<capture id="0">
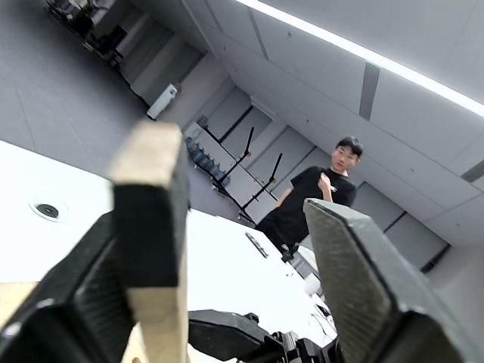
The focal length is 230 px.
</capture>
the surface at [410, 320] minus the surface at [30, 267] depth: -20.4 cm.
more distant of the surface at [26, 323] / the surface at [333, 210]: The surface at [333, 210].
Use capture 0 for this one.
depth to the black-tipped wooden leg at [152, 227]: 6.6 cm.
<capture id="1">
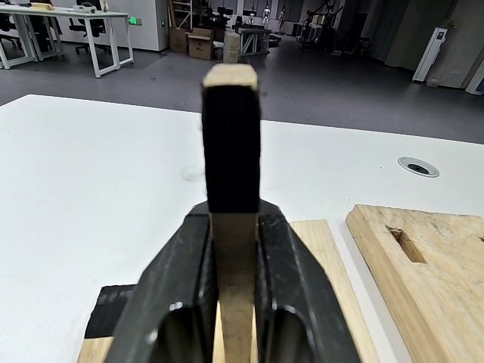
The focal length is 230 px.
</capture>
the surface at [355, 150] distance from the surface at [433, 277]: 27.3 cm.
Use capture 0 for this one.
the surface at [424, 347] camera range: 5.1 cm.
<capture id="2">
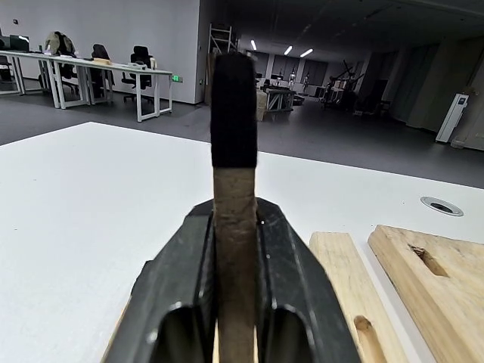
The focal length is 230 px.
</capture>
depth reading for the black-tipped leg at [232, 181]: 6.6 cm.
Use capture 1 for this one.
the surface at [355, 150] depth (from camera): 40.0 cm.
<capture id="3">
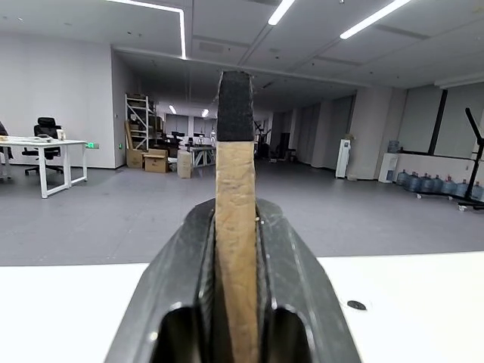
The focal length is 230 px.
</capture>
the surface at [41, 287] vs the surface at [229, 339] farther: The surface at [41, 287].
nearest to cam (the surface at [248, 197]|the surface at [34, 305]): The surface at [248, 197].
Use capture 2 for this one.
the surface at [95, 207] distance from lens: 28.4 cm.
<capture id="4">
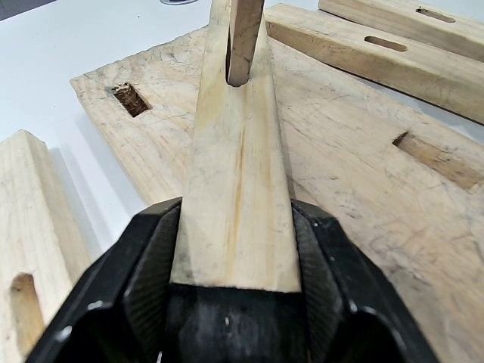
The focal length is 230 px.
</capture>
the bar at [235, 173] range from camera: 9.9 cm.
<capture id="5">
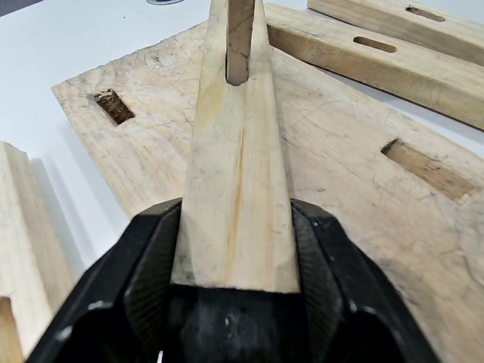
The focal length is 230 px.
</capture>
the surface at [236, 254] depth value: 7.6 cm.
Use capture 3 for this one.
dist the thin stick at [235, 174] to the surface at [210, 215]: 1.7 cm.
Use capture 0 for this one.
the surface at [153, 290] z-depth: 6.1 cm.
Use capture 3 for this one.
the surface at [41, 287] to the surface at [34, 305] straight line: 4.3 cm.
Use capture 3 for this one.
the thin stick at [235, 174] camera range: 8.1 cm.
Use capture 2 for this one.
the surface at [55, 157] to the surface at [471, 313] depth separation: 21.6 cm.
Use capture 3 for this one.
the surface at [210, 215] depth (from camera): 8.1 cm.
